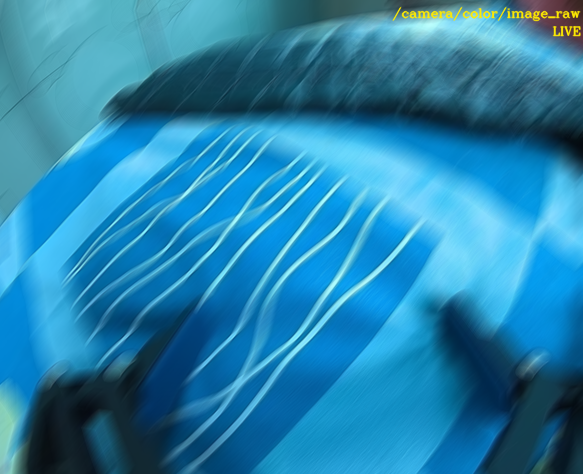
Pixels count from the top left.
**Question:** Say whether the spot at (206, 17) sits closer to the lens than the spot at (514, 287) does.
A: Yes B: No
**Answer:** B

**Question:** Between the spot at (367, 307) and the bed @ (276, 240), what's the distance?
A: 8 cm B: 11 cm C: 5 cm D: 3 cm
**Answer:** C

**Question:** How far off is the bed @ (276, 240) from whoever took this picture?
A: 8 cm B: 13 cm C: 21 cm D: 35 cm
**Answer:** B

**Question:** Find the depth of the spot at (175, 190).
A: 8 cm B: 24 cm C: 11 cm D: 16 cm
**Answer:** D

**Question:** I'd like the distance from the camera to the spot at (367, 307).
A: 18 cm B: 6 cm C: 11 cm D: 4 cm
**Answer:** C

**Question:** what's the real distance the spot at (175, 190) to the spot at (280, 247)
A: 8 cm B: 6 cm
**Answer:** A

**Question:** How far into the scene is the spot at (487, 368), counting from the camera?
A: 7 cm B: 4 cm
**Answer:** A

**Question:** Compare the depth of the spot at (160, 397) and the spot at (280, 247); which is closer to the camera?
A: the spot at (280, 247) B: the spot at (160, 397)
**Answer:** B

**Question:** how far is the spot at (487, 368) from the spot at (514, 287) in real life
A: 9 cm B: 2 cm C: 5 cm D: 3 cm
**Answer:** C

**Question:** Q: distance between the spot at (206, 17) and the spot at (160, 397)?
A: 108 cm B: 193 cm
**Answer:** B

